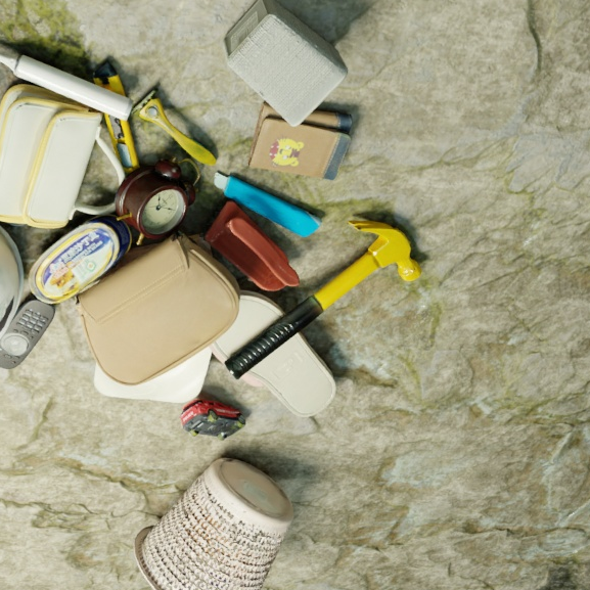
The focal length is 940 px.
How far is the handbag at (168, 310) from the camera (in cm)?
120.6
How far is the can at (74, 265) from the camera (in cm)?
122.3
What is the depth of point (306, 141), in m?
1.155
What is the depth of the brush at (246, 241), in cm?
123.2
